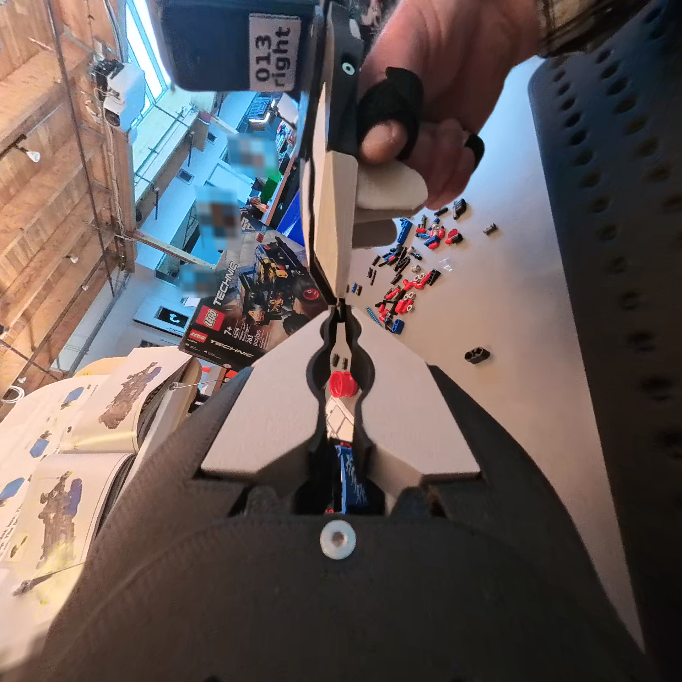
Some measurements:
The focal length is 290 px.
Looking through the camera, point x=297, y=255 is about 20.9 inches away.
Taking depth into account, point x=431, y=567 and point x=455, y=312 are 9.0 inches apart.
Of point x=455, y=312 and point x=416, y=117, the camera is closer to point x=416, y=117.
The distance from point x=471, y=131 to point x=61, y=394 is 25.0 inches.
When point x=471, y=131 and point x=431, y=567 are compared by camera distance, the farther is point x=471, y=131.
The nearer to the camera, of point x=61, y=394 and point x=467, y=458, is point x=467, y=458.
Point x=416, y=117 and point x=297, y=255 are 16.5 inches apart.
